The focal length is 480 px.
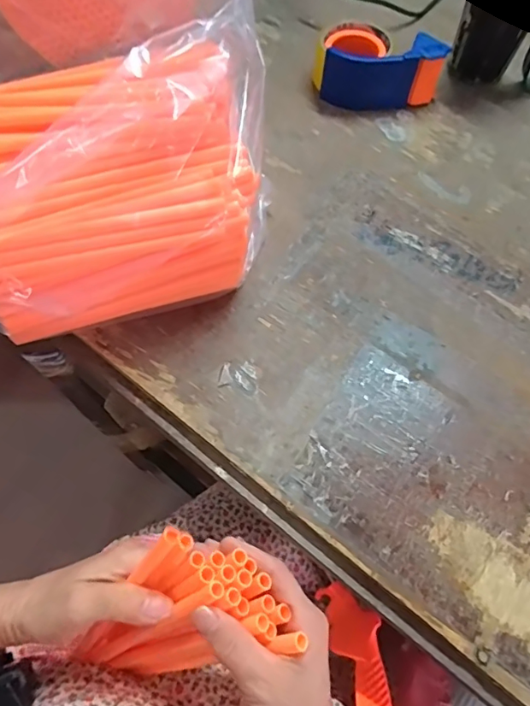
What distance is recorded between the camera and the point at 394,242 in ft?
1.627

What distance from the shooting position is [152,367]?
42.6 centimetres

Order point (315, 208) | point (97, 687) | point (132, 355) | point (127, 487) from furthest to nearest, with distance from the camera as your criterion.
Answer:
point (127, 487) > point (315, 208) > point (132, 355) > point (97, 687)

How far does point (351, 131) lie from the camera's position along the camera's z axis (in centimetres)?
55.9

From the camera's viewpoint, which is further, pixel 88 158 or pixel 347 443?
pixel 347 443

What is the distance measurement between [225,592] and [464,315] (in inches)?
12.84

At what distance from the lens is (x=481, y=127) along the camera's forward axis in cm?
56.6

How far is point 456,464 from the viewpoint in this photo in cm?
40.2

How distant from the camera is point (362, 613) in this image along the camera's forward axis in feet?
1.450

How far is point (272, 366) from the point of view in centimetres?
43.4

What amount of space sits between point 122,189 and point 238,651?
0.318 m

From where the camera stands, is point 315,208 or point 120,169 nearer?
point 120,169

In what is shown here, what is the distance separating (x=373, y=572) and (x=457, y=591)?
0.063 metres

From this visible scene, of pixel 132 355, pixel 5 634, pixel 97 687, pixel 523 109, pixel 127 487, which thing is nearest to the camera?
pixel 5 634

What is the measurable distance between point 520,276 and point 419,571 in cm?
30.1

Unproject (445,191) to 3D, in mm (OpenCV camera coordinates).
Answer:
(197, -176, 527)

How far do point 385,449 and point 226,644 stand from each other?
19.8 cm

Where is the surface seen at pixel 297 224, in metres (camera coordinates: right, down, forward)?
(0.033, -0.133, 0.500)

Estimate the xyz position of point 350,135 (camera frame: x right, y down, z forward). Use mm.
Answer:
(98, -250, 557)

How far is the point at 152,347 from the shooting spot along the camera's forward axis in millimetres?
436

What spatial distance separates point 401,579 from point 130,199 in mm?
348

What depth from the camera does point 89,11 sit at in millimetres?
547

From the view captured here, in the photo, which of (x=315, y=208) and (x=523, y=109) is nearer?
(x=315, y=208)
